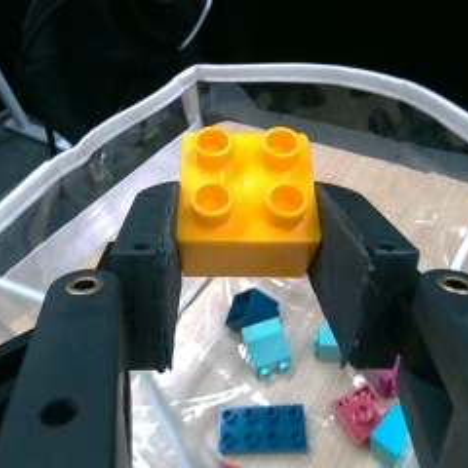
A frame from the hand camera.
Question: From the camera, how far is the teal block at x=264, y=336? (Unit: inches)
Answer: 13.2 inches

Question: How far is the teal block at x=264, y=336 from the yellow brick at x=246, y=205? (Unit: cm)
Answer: 24.6 centimeters

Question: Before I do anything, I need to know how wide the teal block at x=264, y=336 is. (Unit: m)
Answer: 0.031 meters

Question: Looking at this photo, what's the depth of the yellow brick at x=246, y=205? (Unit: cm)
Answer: 10.6 centimeters

